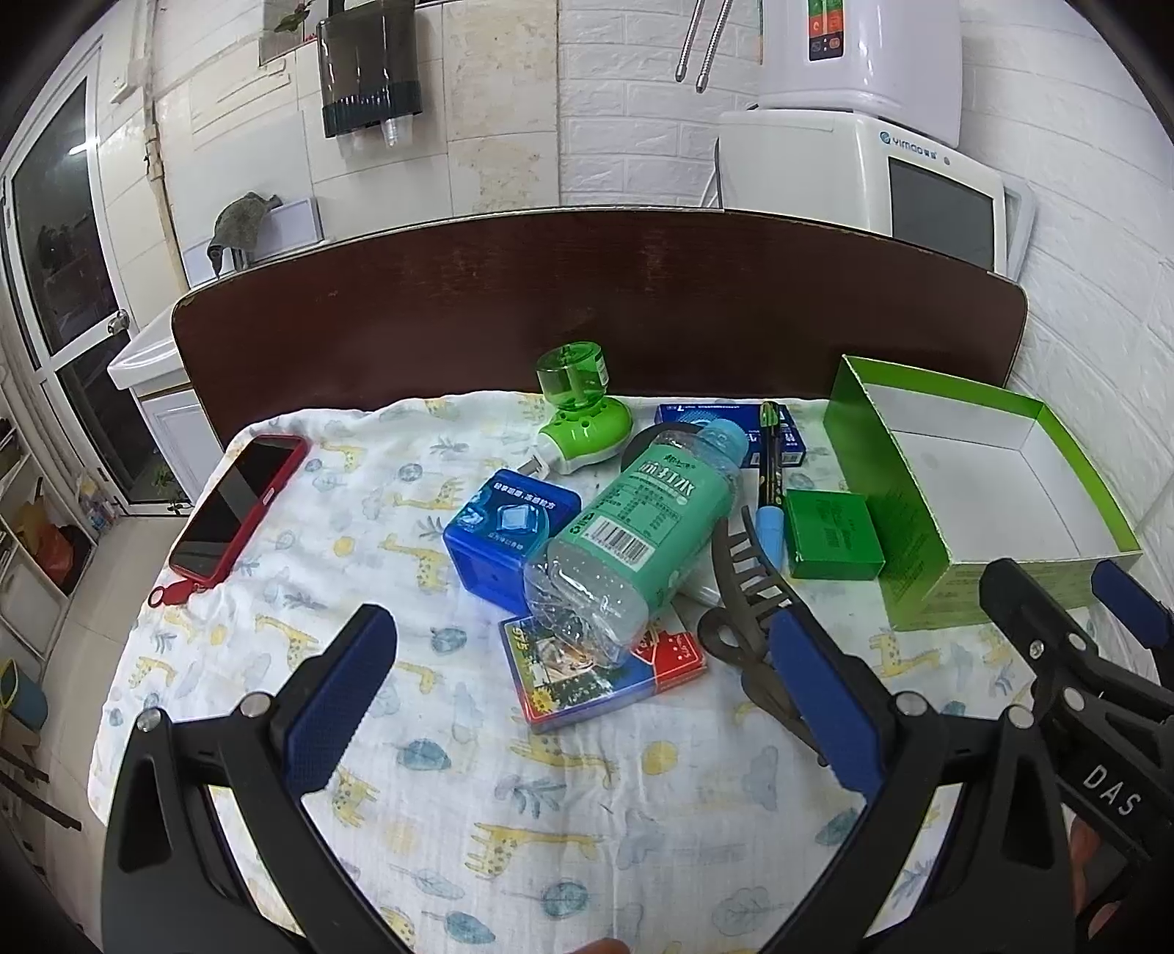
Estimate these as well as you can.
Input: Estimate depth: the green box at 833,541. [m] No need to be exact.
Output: 0.24
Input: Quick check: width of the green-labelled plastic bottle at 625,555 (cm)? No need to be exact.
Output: 5
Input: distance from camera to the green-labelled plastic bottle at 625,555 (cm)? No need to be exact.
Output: 17
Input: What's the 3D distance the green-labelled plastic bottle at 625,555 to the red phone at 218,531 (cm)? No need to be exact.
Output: 32
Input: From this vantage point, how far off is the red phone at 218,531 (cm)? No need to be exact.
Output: 27
